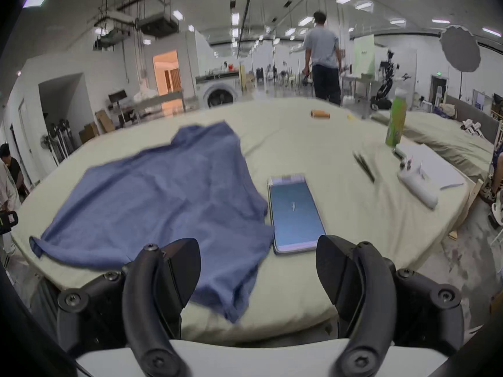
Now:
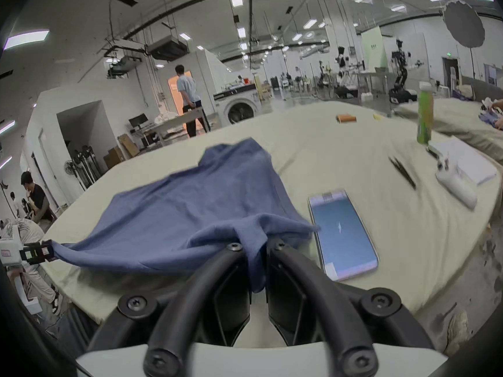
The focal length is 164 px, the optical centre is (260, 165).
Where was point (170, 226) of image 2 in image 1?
[137, 196]
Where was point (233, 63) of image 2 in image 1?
[221, 48]
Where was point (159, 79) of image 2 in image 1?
[144, 55]
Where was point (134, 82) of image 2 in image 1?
[119, 56]
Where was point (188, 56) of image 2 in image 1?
[177, 35]
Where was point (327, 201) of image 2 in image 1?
[286, 183]
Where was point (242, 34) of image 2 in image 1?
[235, 21]
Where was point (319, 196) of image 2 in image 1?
[278, 178]
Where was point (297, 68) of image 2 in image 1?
[284, 62]
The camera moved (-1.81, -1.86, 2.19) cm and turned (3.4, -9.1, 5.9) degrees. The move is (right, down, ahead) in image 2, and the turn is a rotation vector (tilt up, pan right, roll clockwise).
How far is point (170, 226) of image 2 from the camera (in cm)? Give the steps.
In image 1: (137, 196)
Lens distortion: too large to triangulate
Estimated depth: about 31.4 cm
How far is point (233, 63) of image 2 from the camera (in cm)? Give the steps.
In image 1: (221, 48)
Lens distortion: too large to triangulate
Estimated depth: about 743.8 cm
